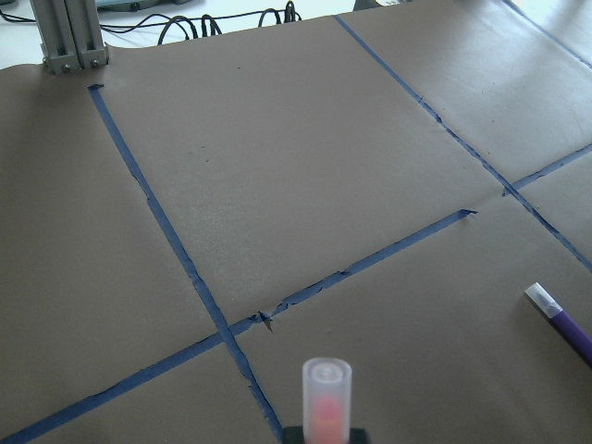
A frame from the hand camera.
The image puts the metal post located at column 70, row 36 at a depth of forty-eight centimetres.
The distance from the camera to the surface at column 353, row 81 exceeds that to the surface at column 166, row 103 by nine centimetres.
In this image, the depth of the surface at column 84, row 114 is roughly forty-eight centimetres.
